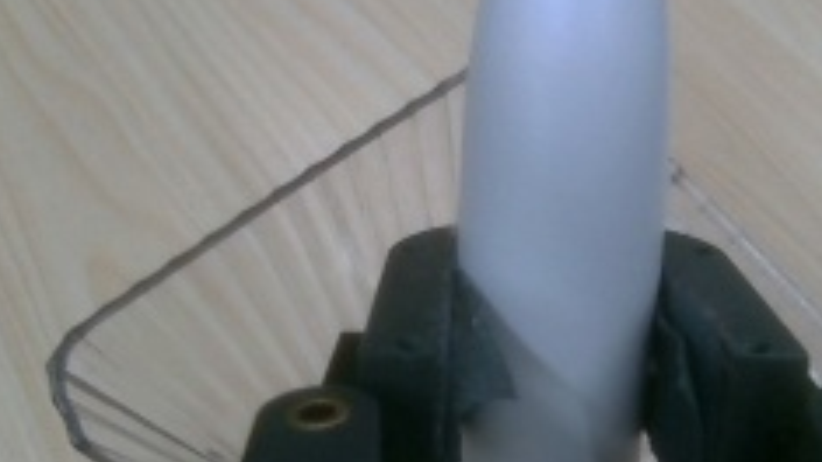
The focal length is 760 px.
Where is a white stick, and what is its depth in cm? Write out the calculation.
Location: (568, 68)
Edge pixels: (459, 234), (658, 242)
Size in pixels = √((658 − 459)² + (242 − 234)²) = 199 px
True size ≈ 2.3 cm
Distance = focal length × true size / size in pixels = 760 × 2.3 / 199 = 8.8 cm
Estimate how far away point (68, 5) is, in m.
0.283
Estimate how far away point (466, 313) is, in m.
0.091
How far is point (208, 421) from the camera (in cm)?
21.0
